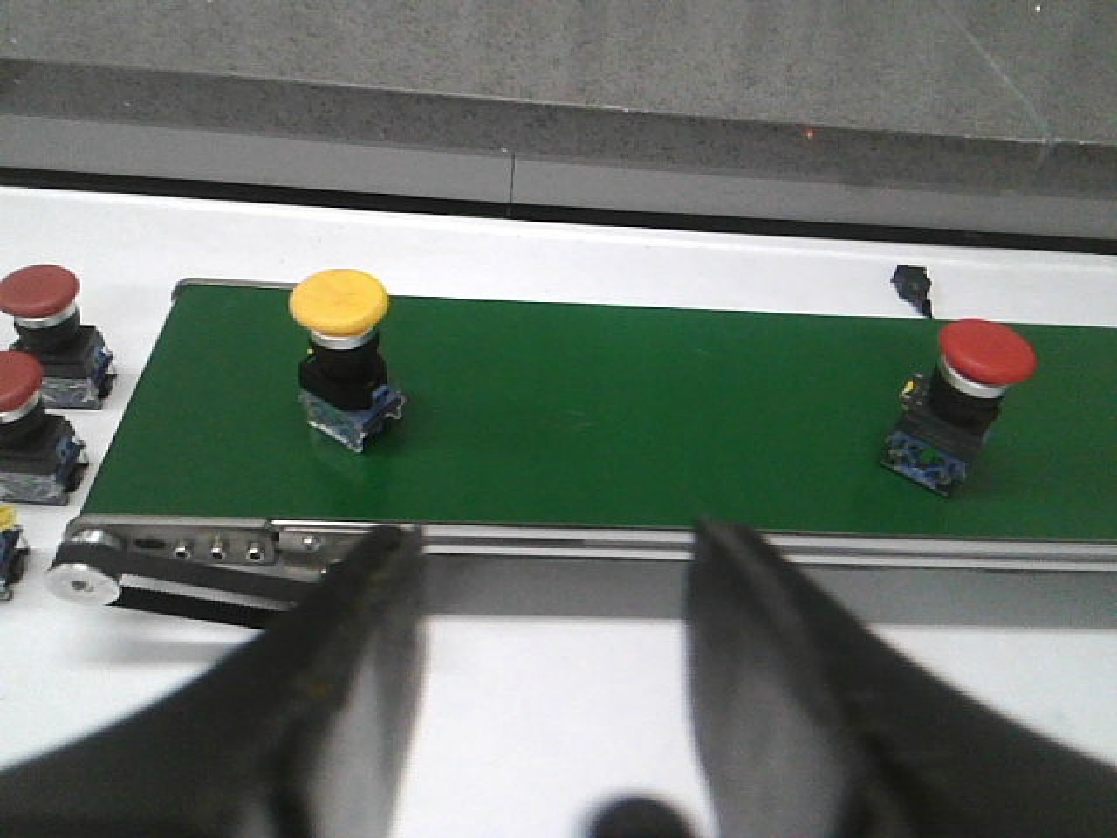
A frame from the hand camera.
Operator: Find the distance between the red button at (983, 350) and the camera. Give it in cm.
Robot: 35.3 centimeters
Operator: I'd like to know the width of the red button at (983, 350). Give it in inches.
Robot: 1.4 inches
